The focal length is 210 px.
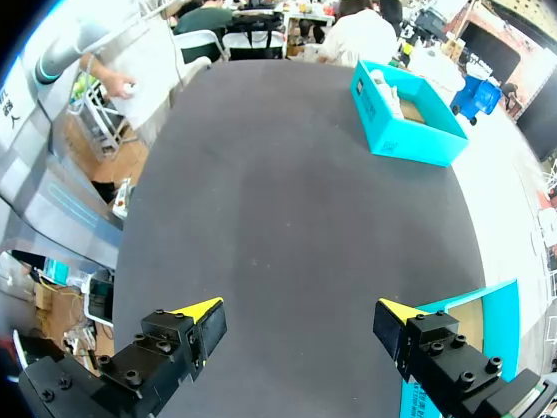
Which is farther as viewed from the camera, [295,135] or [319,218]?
[295,135]

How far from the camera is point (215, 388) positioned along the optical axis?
280 millimetres

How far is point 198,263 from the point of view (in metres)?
0.396

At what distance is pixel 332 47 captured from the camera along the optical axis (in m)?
0.943

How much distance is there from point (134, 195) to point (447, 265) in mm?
830

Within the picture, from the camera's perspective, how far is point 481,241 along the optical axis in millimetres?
504

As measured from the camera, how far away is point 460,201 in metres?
0.470

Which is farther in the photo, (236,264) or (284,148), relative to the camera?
(284,148)

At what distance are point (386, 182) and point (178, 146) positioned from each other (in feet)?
1.896

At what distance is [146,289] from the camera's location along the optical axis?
0.367m

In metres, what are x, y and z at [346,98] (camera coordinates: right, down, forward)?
(0.230, -0.401, 0.652)

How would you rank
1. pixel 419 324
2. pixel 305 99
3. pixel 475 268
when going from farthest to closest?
pixel 305 99, pixel 475 268, pixel 419 324

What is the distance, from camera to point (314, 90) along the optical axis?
66.7cm

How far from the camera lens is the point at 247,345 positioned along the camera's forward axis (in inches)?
12.82

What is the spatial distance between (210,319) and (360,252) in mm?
380

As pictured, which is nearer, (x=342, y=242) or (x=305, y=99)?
(x=342, y=242)

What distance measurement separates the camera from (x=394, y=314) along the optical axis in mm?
81

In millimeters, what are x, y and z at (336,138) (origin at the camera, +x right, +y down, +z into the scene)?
(157, -199, 550)

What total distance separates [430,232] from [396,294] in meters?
0.193

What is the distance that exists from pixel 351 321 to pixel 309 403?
19.1 centimetres

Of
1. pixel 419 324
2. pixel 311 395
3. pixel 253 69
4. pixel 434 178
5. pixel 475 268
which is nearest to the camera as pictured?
pixel 419 324

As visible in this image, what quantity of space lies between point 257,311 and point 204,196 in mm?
276

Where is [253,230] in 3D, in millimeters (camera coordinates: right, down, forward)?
(-51, 43, 428)
